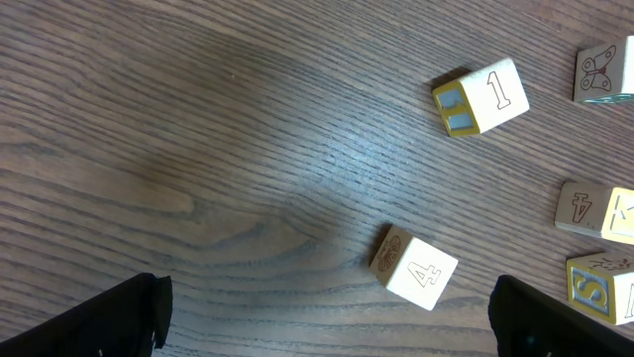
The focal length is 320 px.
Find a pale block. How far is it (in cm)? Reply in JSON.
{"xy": [412, 268], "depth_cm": 16.3}
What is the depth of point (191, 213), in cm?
17.5
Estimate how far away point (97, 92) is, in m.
0.16
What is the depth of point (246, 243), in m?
0.18
